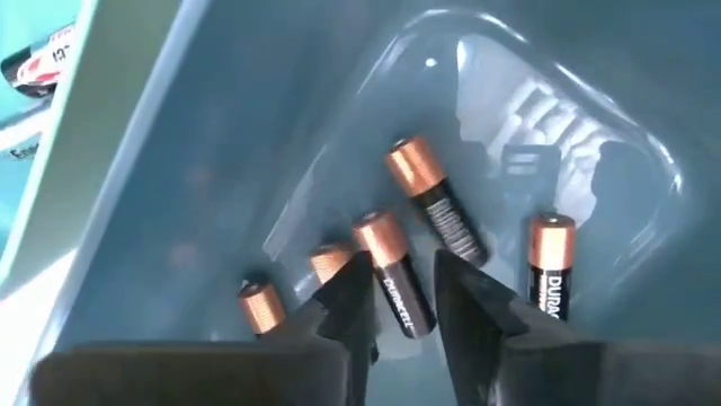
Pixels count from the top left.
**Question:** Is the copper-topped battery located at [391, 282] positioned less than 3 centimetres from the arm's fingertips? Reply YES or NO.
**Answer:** YES.

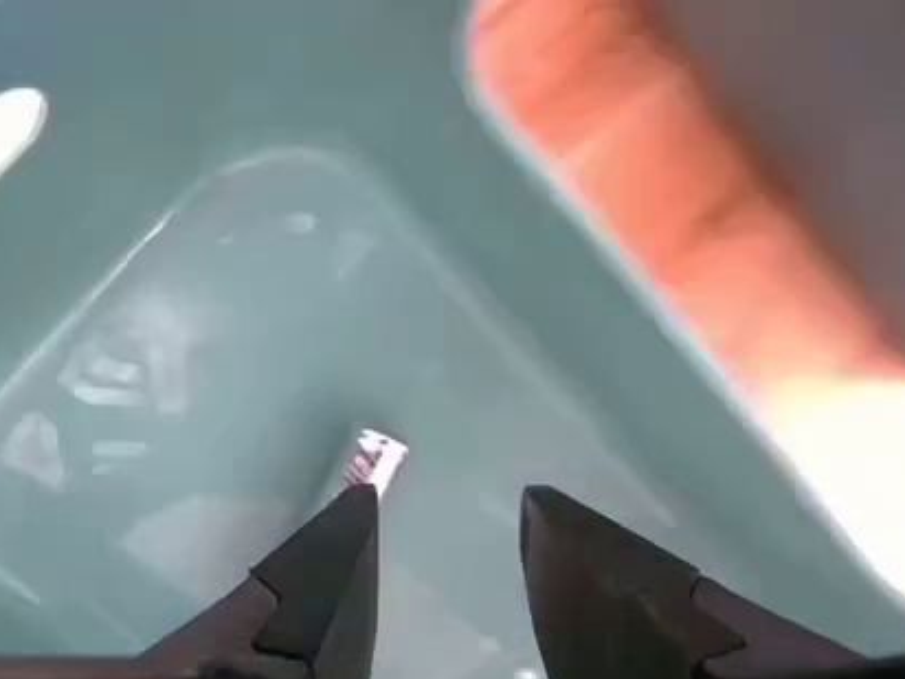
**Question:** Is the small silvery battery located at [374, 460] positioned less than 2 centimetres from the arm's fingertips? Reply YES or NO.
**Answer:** NO.

